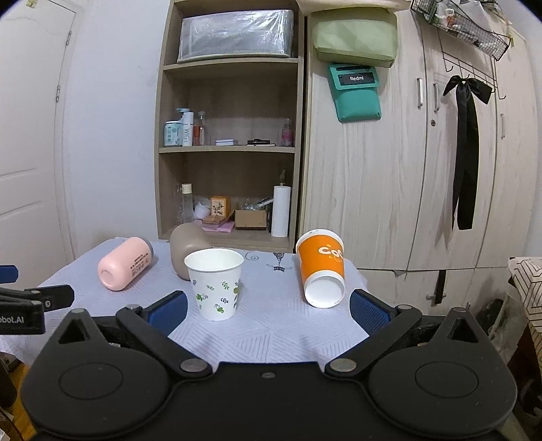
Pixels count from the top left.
Between the pale patterned cloth and the orange paper cup at pixel <322, 266>, the lens is nearest to the pale patterned cloth.
Between the white floral paper cup at pixel <216, 283> and the taupe cup at pixel <186, 243>, the lens is nearest to the white floral paper cup.
A grasp on the orange paper cup at pixel <322, 266> requires a jaw opening of about 70 millimetres.
The camera sees the pink cup at pixel <124, 263> at a depth of 358 millimetres.
Measured across, the white floral paper cup at pixel <216, 283> comes to 63 millimetres.
The Euclidean distance from the orange paper cup at pixel <322, 266> to the pale patterned cloth at pixel <271, 336> measures 130 millimetres.
